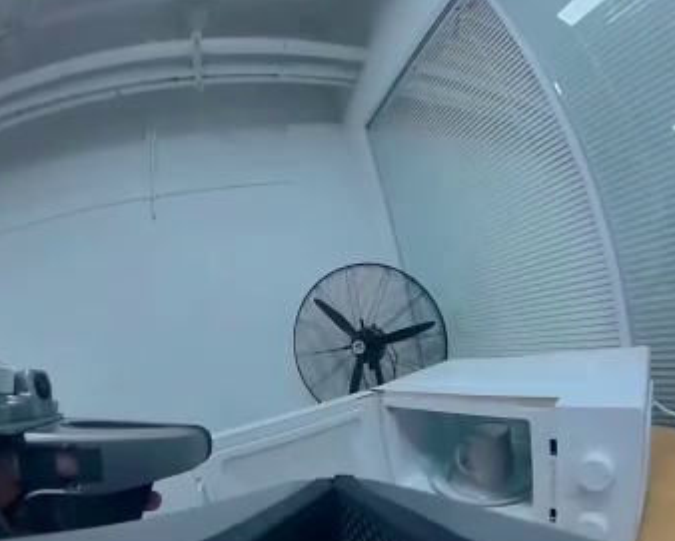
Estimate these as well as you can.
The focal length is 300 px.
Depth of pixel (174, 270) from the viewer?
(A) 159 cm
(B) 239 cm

A

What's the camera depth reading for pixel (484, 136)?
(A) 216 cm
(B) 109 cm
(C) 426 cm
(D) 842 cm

B

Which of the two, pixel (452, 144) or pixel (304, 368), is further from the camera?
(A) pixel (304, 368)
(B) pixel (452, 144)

A

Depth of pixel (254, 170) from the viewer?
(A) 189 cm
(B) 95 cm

A

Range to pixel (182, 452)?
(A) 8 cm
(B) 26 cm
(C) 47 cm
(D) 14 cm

D

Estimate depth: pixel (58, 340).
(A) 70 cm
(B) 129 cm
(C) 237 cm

B

